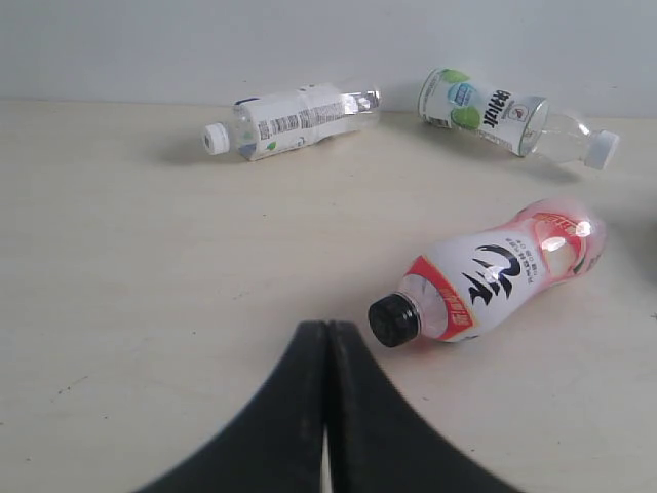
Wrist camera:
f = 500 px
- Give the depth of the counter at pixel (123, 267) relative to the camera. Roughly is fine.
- Somewhere near 0.40m.
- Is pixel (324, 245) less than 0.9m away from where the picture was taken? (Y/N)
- Y.
